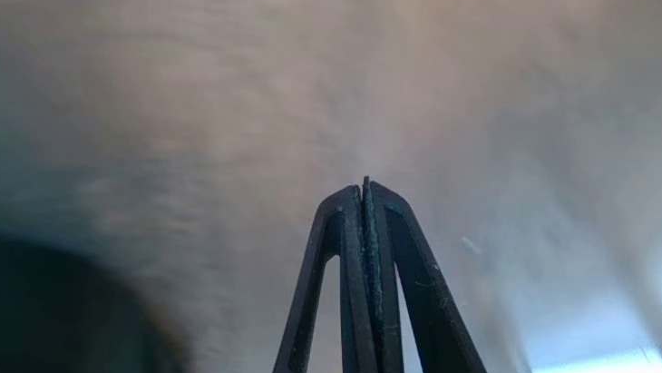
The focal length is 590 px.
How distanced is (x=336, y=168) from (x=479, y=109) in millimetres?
123

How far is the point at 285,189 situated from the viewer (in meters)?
0.495

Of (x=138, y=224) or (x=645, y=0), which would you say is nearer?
(x=645, y=0)

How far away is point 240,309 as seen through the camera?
2.107ft

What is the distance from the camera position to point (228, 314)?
2.118 ft

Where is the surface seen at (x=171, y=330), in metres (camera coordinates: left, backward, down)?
(0.182, -0.651, 0.164)

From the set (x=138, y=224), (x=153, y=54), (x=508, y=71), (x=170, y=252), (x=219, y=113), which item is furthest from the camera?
(x=170, y=252)

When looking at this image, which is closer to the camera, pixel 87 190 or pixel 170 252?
pixel 87 190

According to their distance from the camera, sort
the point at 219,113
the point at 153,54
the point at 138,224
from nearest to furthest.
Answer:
the point at 153,54
the point at 219,113
the point at 138,224

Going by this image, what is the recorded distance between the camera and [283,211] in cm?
51.7

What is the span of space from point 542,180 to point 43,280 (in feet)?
1.524

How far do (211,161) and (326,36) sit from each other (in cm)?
13.5

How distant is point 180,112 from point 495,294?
0.523 metres

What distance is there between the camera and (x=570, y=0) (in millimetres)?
418

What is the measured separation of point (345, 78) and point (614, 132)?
11.10 inches

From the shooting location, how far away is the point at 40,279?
47.0 cm

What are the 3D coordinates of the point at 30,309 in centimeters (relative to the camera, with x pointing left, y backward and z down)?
(23.3, -43.8, 9.5)

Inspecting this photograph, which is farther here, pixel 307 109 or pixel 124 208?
pixel 124 208

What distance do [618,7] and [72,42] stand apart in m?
0.374

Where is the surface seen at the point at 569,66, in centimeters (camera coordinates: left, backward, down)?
(-18.6, -46.8, -9.3)

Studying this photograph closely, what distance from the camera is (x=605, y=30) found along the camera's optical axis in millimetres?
450

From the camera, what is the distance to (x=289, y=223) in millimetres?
535

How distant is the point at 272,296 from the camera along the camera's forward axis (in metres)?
0.631
